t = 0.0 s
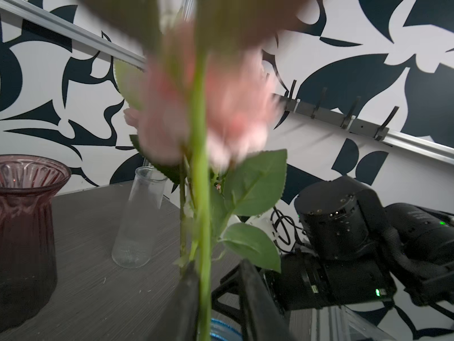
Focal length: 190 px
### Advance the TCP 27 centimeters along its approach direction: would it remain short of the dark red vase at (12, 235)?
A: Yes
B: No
B

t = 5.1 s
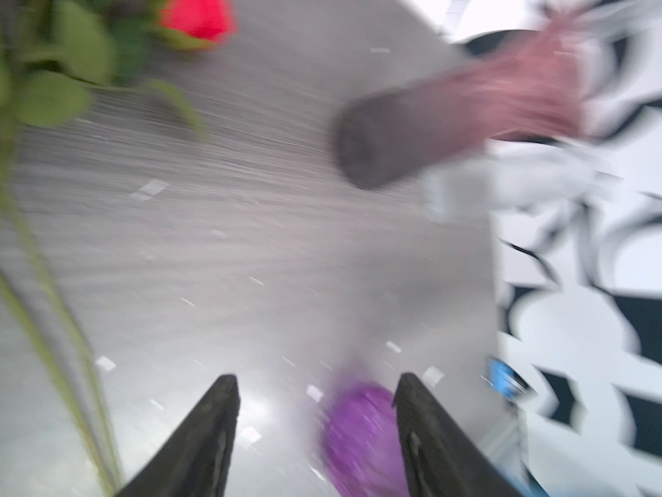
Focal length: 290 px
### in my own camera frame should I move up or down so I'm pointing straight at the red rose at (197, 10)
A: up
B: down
A

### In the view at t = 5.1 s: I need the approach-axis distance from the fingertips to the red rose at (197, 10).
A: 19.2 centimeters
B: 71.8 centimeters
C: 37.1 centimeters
A

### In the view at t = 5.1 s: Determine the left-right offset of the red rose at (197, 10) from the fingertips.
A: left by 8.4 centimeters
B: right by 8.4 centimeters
A

